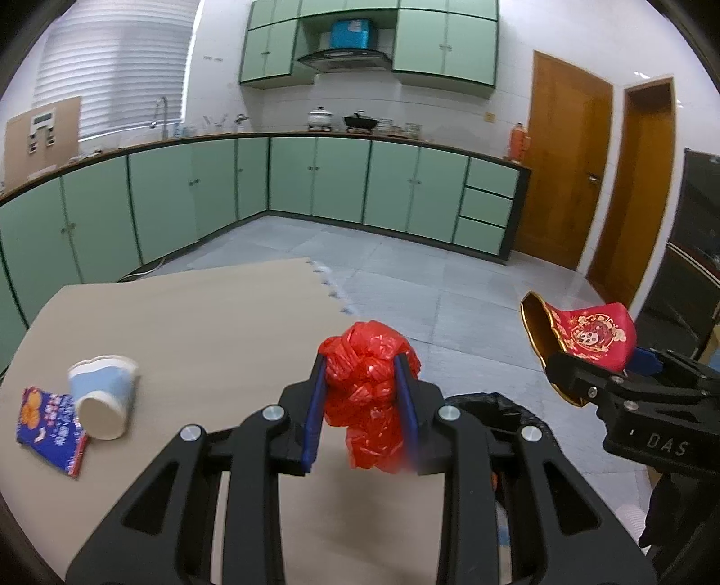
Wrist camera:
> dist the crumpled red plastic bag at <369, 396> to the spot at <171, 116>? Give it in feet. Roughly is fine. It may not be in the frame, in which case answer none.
~8 ft.
